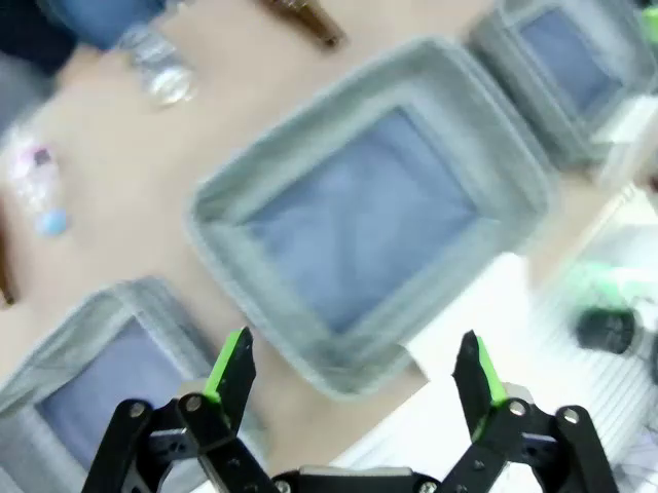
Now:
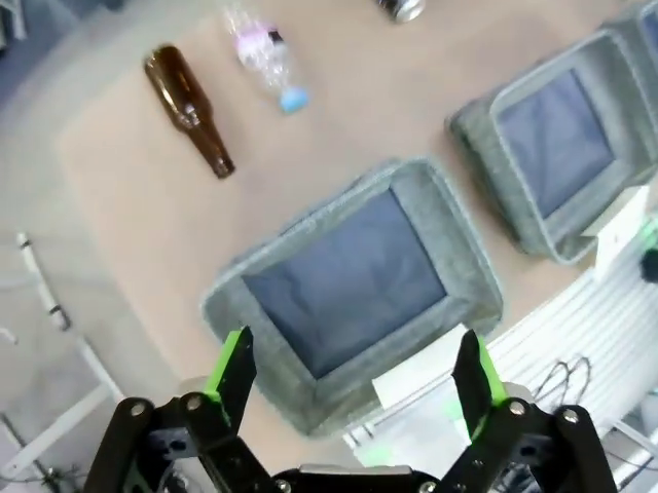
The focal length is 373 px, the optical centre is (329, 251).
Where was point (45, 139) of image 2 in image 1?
out of view
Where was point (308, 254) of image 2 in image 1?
[87, 381]
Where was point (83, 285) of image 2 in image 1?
hidden
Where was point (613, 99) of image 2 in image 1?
[462, 131]
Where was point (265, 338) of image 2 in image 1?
[68, 459]
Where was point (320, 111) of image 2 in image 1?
[86, 229]
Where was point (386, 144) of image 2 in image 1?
[146, 257]
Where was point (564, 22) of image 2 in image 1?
[395, 45]
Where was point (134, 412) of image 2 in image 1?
on the gripper
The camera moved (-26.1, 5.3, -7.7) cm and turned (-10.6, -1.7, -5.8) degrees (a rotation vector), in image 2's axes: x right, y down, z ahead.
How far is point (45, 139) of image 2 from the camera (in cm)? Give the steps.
Same point in image 1: out of view, so can't triangulate
Depth by eye ≈ 128.5 cm
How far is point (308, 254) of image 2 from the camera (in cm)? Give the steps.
Same point in image 1: (87, 381)
Lens distortion: too large to triangulate
Depth by eye ≈ 46.3 cm
